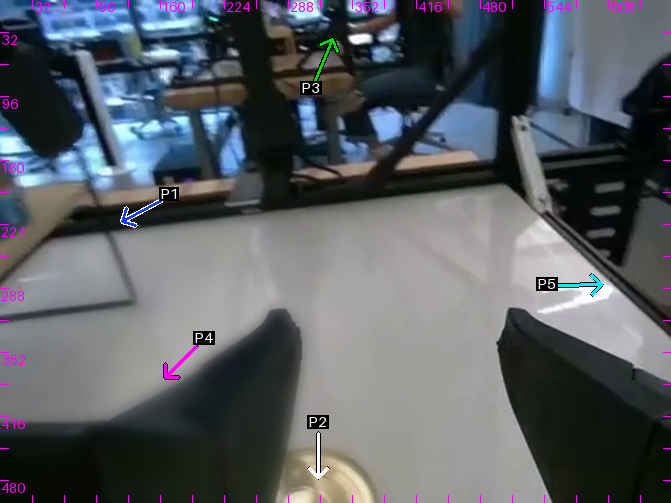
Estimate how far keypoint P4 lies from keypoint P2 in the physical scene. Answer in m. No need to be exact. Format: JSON {"value_m": 0.21}
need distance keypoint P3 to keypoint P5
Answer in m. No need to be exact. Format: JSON {"value_m": 2.17}
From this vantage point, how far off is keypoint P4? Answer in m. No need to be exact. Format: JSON {"value_m": 0.41}
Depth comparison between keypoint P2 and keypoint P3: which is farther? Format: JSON {"value": "keypoint P3"}
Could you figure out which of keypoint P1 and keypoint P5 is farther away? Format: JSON {"value": "keypoint P1"}
